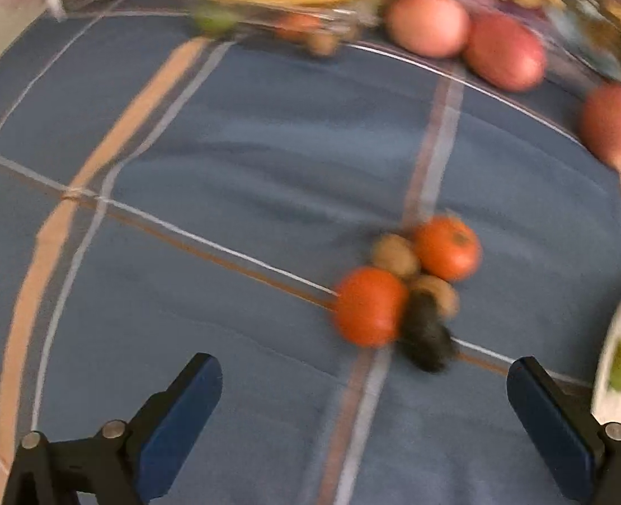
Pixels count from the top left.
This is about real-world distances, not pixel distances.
the spot at (595,138) distance from the spot at (189,169)	13.4 inches
the spot at (327,150) distance from viewpoint	8.6 inches
sensor-to-spot at (300,299) distance	7.3 inches
camera-to-spot at (189,169) distance	8.3 inches
farther-by the spot at (265,260) vs the spot at (527,391)	4.4 inches
